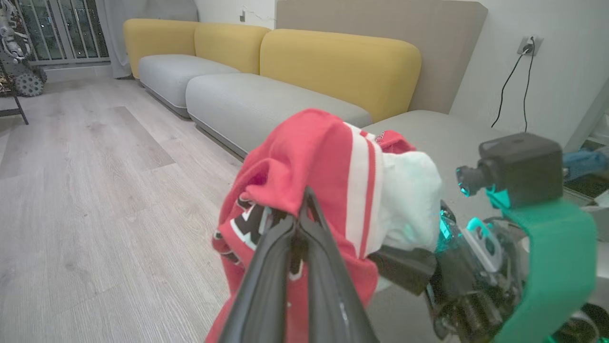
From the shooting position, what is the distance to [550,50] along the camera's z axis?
1.030m

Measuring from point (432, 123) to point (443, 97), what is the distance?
0.329m

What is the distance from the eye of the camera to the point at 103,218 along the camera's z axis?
86.2 cm

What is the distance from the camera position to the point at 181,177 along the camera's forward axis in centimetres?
113.6

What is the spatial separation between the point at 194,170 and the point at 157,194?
9.08 inches

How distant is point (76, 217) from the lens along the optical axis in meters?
0.854

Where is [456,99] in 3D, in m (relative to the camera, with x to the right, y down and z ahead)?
(0.924, -0.387, 1.373)

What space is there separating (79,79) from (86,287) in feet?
10.392

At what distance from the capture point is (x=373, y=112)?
127.5 centimetres

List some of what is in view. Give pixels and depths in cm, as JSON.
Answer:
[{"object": "wall socket", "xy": [528, 45], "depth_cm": 107.9}]

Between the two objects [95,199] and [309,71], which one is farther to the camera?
[309,71]

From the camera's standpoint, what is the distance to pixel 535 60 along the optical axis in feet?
3.538

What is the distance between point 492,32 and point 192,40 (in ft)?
8.796

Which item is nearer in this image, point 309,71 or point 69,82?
point 309,71

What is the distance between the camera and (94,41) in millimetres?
2756

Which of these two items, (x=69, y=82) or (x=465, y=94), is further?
(x=69, y=82)

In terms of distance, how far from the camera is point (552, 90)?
41.80 inches

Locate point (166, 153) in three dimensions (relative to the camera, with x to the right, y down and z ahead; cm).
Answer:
(-78.3, -5.9, 132.8)
